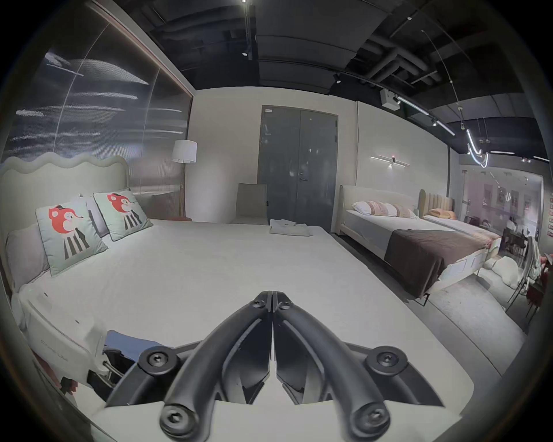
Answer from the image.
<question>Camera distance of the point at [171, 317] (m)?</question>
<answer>0.335 metres</answer>
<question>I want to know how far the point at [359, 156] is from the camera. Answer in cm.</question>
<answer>279.4 centimetres</answer>
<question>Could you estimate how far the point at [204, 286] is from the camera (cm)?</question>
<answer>50.1 centimetres</answer>
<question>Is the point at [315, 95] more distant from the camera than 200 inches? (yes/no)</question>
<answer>No</answer>
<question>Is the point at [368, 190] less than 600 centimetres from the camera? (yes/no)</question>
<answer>Yes</answer>
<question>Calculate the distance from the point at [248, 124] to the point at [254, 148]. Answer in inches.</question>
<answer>18.9 inches</answer>
